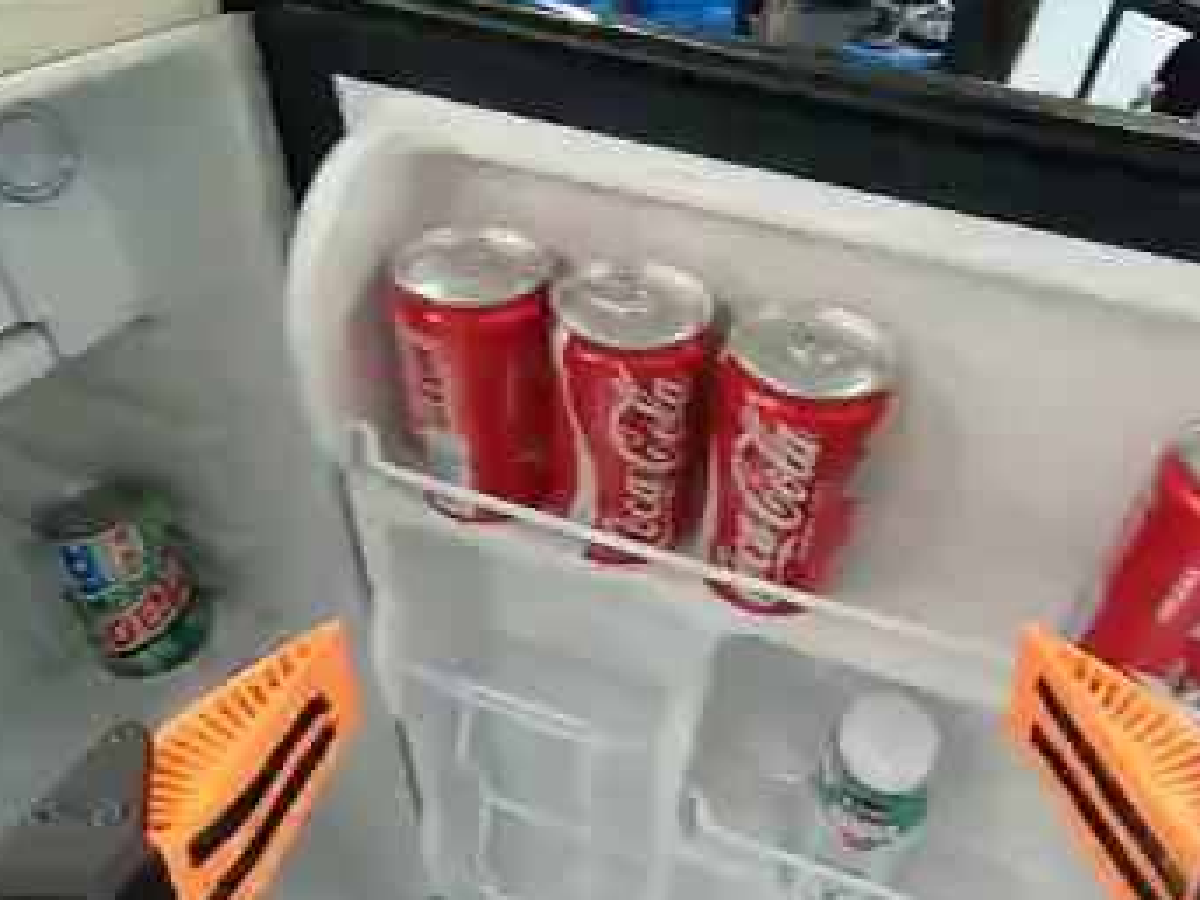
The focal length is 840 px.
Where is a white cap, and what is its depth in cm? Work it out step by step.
Location: (883, 740)
Edge pixels: (837, 744), (935, 744)
Size in pixels = 935 − 837 = 98 px
Actual size ≈ 4.1 cm
Depth = focal length × actual size ÷ size in pixels = 840 × 4.1 ÷ 98 = 35.1 cm
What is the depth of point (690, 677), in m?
0.35
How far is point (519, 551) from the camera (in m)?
0.33
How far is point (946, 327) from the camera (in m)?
0.27
